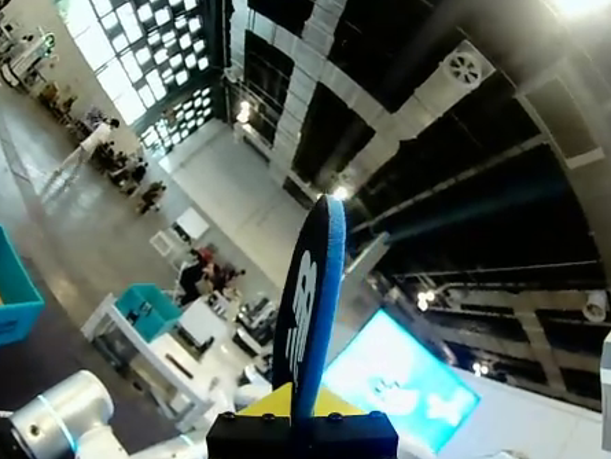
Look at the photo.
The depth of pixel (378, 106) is 5.14 m.
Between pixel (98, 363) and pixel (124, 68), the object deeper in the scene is pixel (124, 68).
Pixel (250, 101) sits 8.03 m from the camera.
